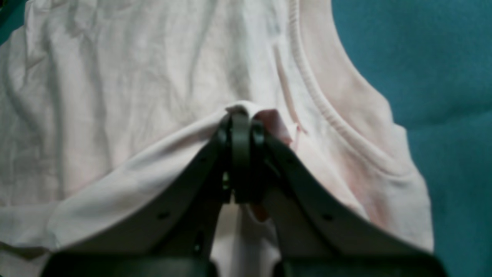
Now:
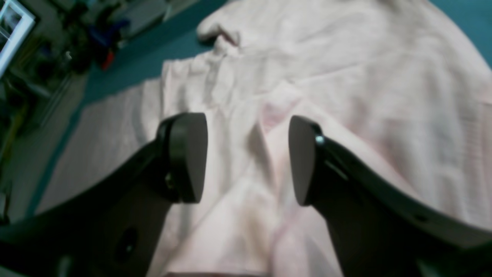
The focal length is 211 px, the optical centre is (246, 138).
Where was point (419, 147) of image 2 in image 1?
[274, 20]
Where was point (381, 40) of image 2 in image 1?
out of view
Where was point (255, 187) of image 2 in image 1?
[138, 98]
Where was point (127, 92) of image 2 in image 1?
out of view
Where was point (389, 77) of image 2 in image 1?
out of view
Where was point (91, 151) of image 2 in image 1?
out of view
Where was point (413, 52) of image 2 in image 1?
out of view
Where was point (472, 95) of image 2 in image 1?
out of view
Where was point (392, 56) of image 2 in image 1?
out of view
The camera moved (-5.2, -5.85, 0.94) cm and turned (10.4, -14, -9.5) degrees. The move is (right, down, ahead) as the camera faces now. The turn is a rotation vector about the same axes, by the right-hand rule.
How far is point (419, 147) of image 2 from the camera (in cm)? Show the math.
Same point in image 1: (274, 20)
Lens distortion: small
Corrected for the turn = (274, 20) rotated by (-10.4, 14, 9.5) degrees = (341, 70)
Parallax in x = 341 - 419 = -78 px
Pixels from centre = 341 - 246 = 95 px
Depth = (focal length * move right - pixels from centre * move ahead) / parallax = (211 * (-5.2) - 95 * 0.94) / (-78) = (-1097.2 - 89.3) / (-78) = -1186.5 / (-78) = 15.2 cm
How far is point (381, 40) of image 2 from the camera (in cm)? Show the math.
Same point in image 1: out of view, so can't triangulate
Estimated depth: about 20.7 cm
